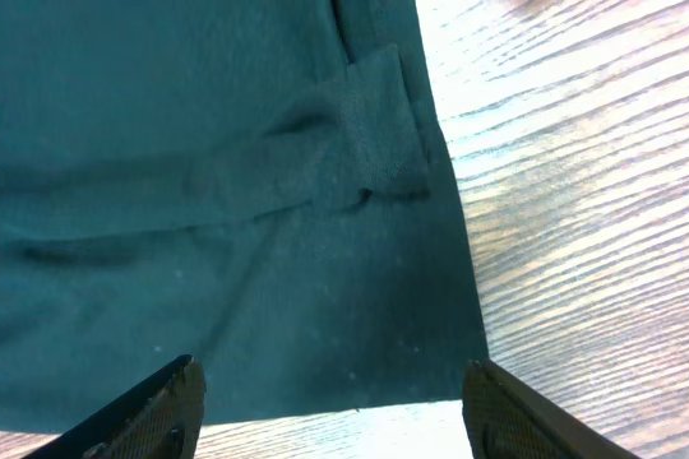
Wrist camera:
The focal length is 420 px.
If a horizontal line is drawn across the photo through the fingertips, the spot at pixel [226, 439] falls below it.
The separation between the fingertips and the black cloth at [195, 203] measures 13 centimeters.
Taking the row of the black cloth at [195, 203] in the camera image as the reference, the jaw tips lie below it.
